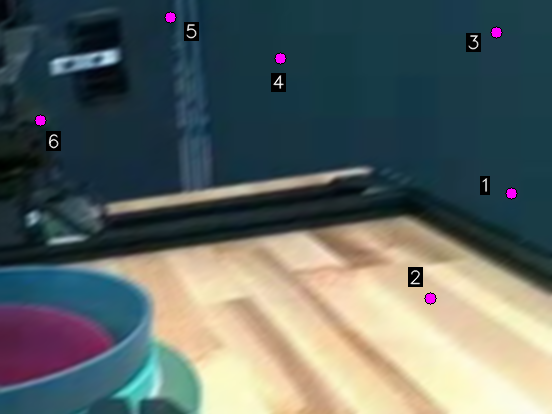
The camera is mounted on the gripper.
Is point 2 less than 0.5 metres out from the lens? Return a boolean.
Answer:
False
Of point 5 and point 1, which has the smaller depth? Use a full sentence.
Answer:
Looking at point 5 and point 1, what sits nearer the lens is point 5.
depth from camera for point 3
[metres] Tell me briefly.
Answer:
Along the camera's viewing axis, point 3 is 1.82 metres out.
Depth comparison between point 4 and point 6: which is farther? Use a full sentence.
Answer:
Comparing point 4 with point 6, the object at greater depth is point 4.
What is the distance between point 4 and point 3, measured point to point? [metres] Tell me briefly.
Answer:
distance from point 4 to point 3 is roughly 0.42 metres
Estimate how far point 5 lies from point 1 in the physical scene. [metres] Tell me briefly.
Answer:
The 3D distance between point 1 and point 5 comes to 0.80 metres.
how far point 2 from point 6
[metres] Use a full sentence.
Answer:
Taking depth into account, point 2 and point 6 are 0.34 metres apart.
